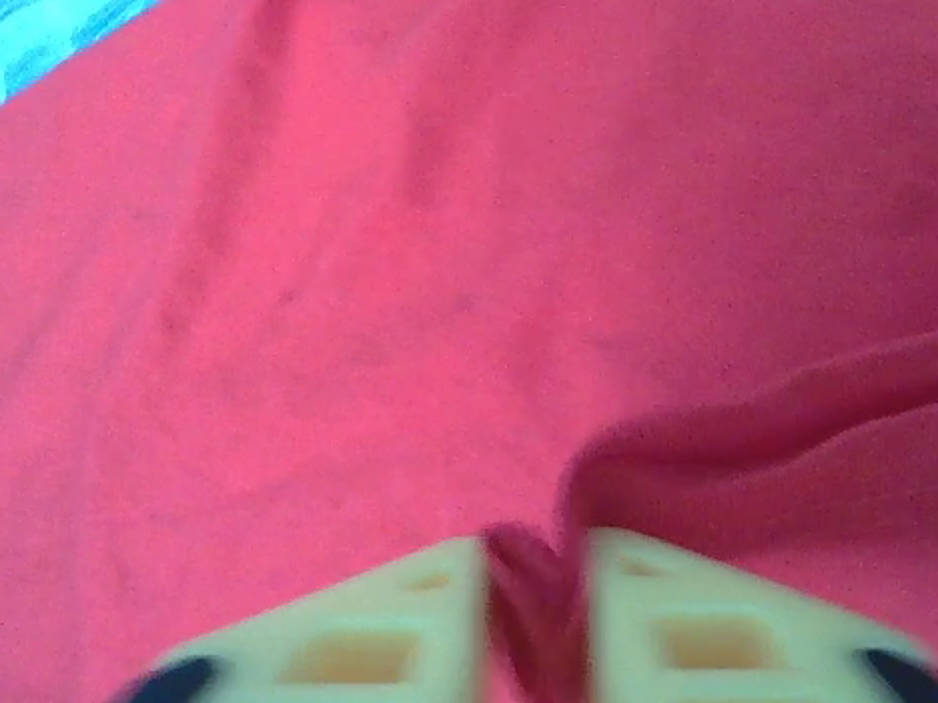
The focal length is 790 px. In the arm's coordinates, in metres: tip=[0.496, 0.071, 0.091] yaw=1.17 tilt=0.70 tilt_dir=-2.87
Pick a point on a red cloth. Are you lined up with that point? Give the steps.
Red cloth: at (718, 131)
Where the gripper would land if lowered vertically: (536, 569)
Gap right in the picture: about 0.007 m
Gap up in the picture: about 0.068 m
Picture right, in the arm's axes = (cos(yaw), sin(yaw)) = (cos(1.17), sin(1.17)) = (0.390, 0.921)
Picture up, in the arm's axes = (-sin(yaw), cos(yaw)) = (-0.921, 0.390)
Move = gap right * picture right + gap up * picture up = 0.007 * (0.390, 0.921) + 0.068 * (-0.921, 0.390) = (-0.060, 0.033) m
New position = tip + move = (0.496, 0.071) + (-0.060, 0.033) = (0.436, 0.104) m
Length of the move = sqrt((-0.060)^2 + 0.033^2) = 0.068 m
Lined up (within 0.02 m)? 0.068 >= 0.02, so no
